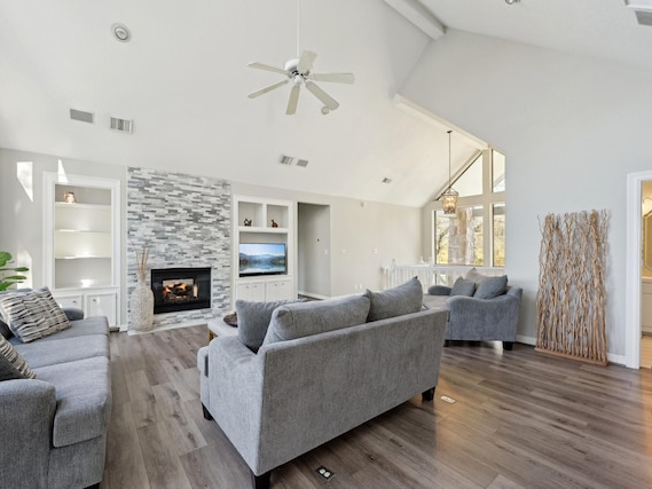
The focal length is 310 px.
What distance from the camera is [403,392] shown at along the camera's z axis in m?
2.38

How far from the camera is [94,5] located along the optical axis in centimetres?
312

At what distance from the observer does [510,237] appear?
14.3 feet

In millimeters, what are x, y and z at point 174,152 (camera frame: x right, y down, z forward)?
(-2386, -1443, 4914)

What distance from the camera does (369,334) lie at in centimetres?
204

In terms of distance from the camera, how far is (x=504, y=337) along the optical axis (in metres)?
3.90

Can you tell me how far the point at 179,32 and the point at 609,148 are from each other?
5025 mm

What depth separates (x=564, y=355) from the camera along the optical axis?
12.2 feet

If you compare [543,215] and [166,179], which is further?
[166,179]

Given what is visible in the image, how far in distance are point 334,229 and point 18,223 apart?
5344mm

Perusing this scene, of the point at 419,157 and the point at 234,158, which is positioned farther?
the point at 419,157

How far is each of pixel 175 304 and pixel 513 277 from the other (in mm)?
5197

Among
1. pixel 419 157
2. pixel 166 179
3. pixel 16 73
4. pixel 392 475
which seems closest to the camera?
pixel 392 475

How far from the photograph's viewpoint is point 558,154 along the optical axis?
3.94 metres

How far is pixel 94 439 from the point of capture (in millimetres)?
1560

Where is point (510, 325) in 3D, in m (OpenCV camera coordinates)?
(2.27, 1.00, 3.90)

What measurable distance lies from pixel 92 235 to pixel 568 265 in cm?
668

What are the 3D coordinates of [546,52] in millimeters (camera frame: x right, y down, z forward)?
(2496, -2186, 3601)

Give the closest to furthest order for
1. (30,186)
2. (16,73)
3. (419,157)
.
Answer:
(16,73) → (30,186) → (419,157)

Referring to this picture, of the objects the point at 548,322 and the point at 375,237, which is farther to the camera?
the point at 375,237

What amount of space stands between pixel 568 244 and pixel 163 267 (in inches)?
225

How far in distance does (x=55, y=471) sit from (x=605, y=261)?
4.98 metres

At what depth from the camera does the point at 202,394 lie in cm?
234
